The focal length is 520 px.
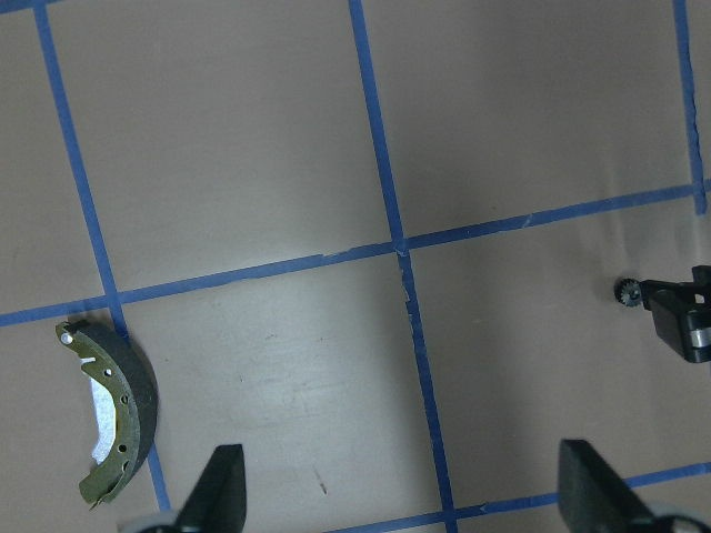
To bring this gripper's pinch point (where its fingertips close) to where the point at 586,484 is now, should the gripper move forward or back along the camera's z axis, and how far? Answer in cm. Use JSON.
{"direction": "back", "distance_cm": 3.3}

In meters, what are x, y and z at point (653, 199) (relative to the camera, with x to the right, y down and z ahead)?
(0.236, -0.056, 0.412)

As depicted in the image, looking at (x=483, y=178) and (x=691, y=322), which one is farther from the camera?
(x=483, y=178)

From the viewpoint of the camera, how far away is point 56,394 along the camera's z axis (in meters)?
0.435

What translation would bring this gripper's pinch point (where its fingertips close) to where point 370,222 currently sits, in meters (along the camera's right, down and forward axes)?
(-0.003, -0.095, 0.256)

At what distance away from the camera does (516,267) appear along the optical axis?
41.9 centimetres

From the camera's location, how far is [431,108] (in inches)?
15.91

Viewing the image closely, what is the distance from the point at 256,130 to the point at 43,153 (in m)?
0.171

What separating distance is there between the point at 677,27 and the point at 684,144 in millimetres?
90

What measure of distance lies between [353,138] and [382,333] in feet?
0.526

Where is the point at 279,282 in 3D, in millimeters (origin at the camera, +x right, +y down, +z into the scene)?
(-65, 11, 422)

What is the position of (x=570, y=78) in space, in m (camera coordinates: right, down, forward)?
(0.165, -0.148, 0.401)

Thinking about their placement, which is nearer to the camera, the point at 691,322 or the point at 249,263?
the point at 691,322

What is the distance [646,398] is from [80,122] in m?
0.514

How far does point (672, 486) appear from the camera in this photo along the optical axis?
443 millimetres

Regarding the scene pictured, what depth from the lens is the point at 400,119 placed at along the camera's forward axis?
40.5 cm

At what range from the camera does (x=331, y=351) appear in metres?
0.429

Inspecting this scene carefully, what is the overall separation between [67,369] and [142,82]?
244 mm

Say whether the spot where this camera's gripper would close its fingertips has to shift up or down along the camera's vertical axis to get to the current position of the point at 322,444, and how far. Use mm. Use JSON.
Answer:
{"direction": "down", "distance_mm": 93}

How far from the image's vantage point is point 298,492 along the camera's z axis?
1.461ft

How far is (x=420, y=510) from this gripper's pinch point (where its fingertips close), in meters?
0.327

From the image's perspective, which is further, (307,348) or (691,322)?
(307,348)

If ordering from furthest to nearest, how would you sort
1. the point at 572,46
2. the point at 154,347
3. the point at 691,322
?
the point at 154,347, the point at 572,46, the point at 691,322

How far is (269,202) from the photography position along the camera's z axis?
414 mm

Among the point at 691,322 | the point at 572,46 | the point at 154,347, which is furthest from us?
the point at 154,347

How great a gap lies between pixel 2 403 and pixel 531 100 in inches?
19.84

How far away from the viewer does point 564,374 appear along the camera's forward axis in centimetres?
43.1
